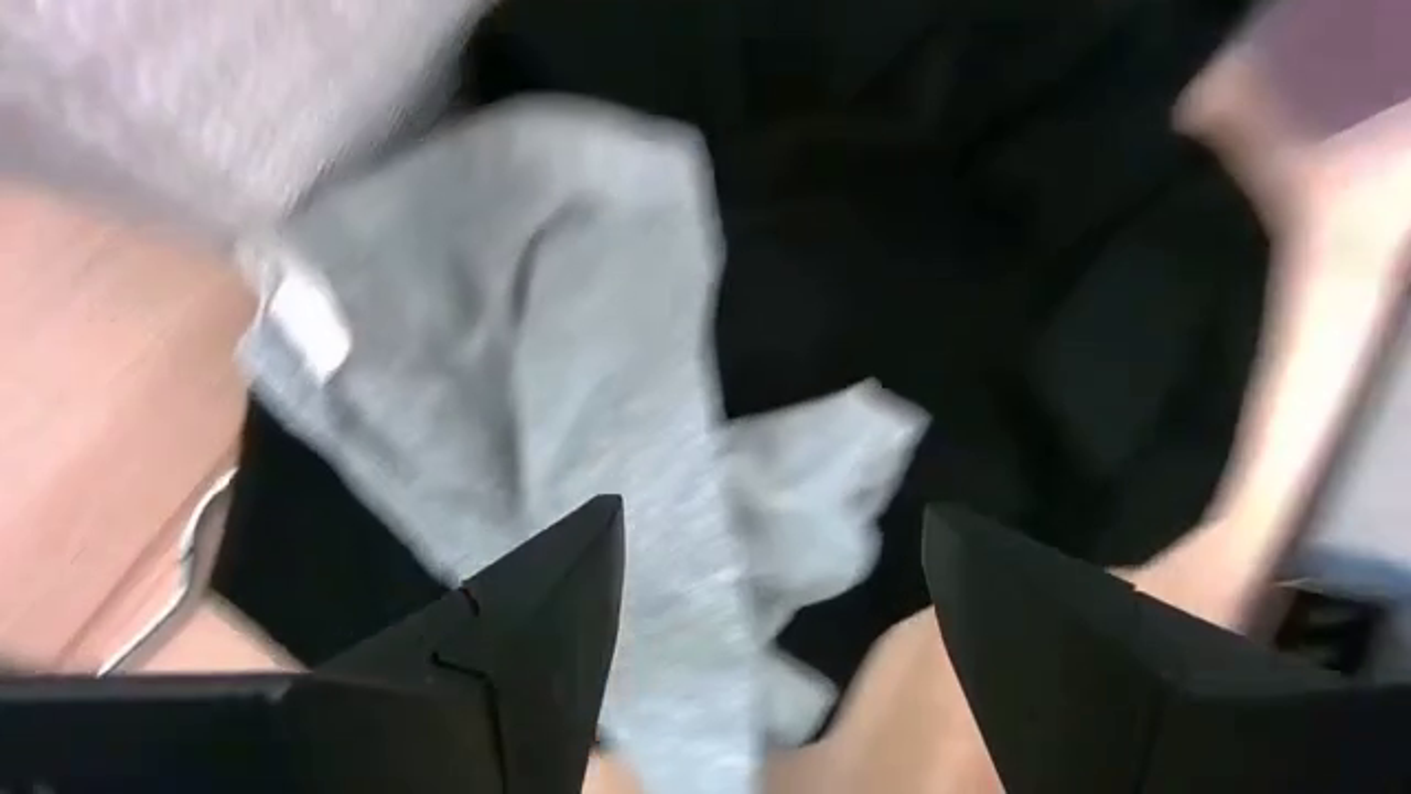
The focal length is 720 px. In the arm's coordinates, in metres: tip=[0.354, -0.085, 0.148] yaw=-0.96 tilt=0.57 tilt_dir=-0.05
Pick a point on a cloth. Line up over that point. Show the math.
Cloth: at (472, 349)
Spot straight below the gripper: (635, 502)
Offset right in the image ≈ -0.042 m
Offset up in the image ≈ 0.039 m
Image right, in the arm's axes = (cos(yaw), sin(yaw)) = (cos(-0.96), sin(-0.96)) = (0.574, -0.819)
Image up, in the arm's axes = (-sin(yaw), cos(yaw)) = (0.819, 0.574)
Move = offset right · image right + offset up · image up = -0.042 · (0.574, -0.819) + 0.039 · (0.819, 0.574) = (0.008, 0.057) m
Goal = tip + move = (0.354, -0.085) + (0.008, 0.057) = (0.362, -0.028) m
Length of the move = √(0.008² + 0.057²) = 0.058 m
Lined up before moving (within 0.02 m)? 0.058 ≥ 0.02, so no
